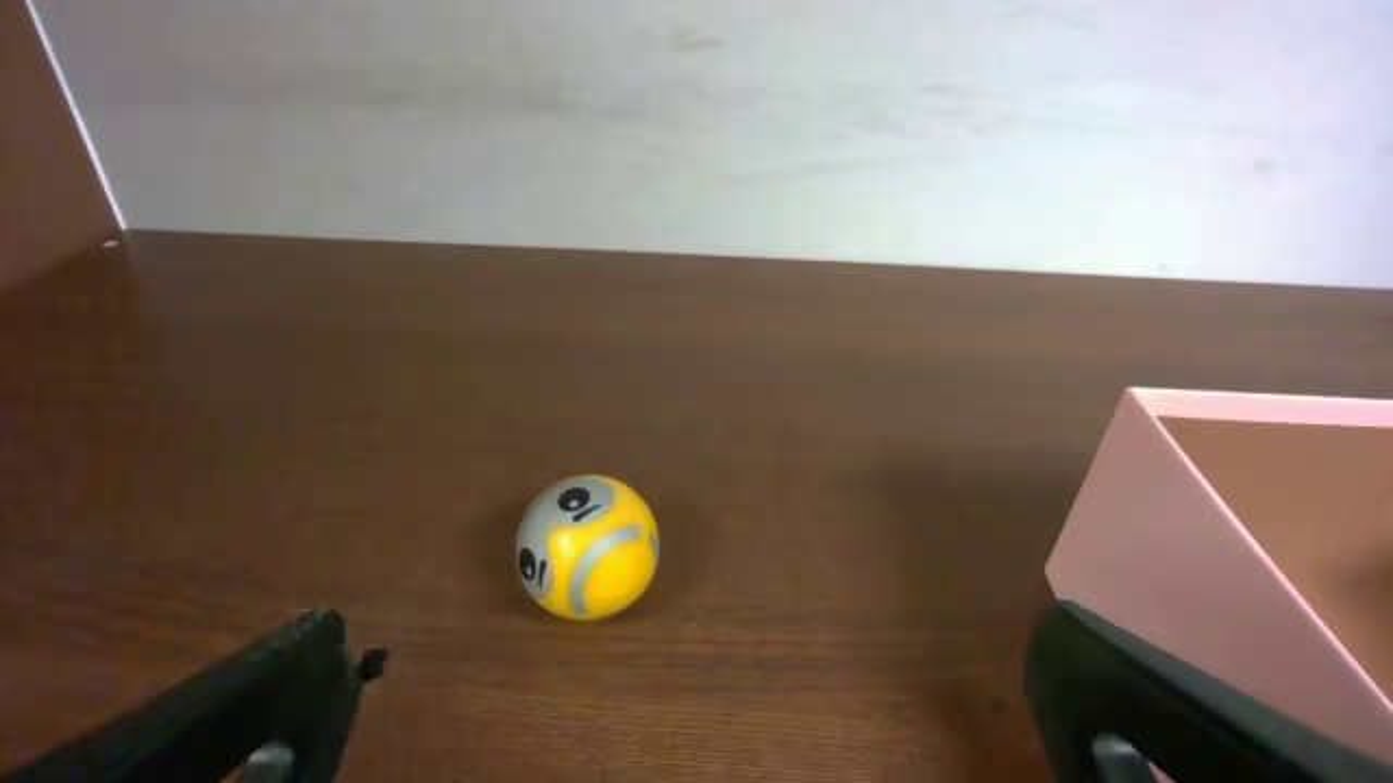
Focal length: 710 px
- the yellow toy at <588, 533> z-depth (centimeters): 27.4
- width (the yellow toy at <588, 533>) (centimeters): 5.7
